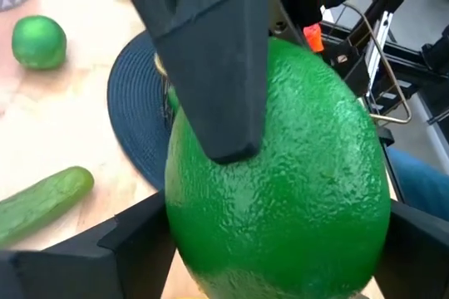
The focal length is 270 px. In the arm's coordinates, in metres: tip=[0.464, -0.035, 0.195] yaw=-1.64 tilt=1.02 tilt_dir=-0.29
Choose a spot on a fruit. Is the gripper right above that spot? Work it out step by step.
Fruit: pixel (278, 174)
Spot straight below the gripper: (263, 199)
Error right in the picture ~ -0.015 m, ignoring height (the point only appears right of the landing spot because of the viewpoint)
Error up in the picture ~ -0.016 m, ignoring height (the point only appears above the landing spot because of the viewpoint)
Picture right, in the arm's axes = (cos(yaw), sin(yaw)) = (cos(-1.64), sin(-1.64)) = (-0.069, -0.998)
Picture up, in the arm's axes = (-sin(yaw), cos(yaw)) = (0.998, -0.069)
Move = error right * picture right + error up * picture up = -0.015 * (-0.069, -0.998) + (-0.016) * (0.998, -0.069) = (-0.015, 0.016) m
Goal = tip + move = (0.464, -0.035) + (-0.015, 0.016) = (0.449, -0.019) m
Length of the move = sqrt((-0.015)**2 + 0.016**2) = 0.022 m
Lined up (within 0.02 m)? 0.022 >= 0.02, so no
